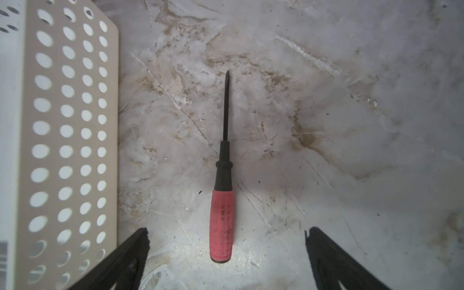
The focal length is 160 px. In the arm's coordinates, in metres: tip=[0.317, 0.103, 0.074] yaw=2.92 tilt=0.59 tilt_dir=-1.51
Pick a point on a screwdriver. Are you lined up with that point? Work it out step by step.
Screwdriver: at (221, 218)
Spot straight below the gripper: (236, 210)
Gap right in the picture: about -0.012 m
Gap up in the picture: about -0.003 m
Picture right, in the arm's axes = (cos(yaw), sin(yaw)) = (cos(2.92), sin(2.92)) = (-0.976, 0.220)
Picture up, in the arm's axes = (-sin(yaw), cos(yaw)) = (-0.220, -0.976)
Move = gap right * picture right + gap up * picture up = -0.012 * (-0.976, 0.220) + (-0.003) * (-0.220, -0.976) = (0.012, 0.000) m
Goal = tip + move = (0.317, 0.103) + (0.012, 0.000) = (0.329, 0.103) m
Distance to move = sqrt(0.012^2 + 0.000^2) = 0.012 m
Lined up (within 0.02 m)? 0.012 < 0.02, so yes
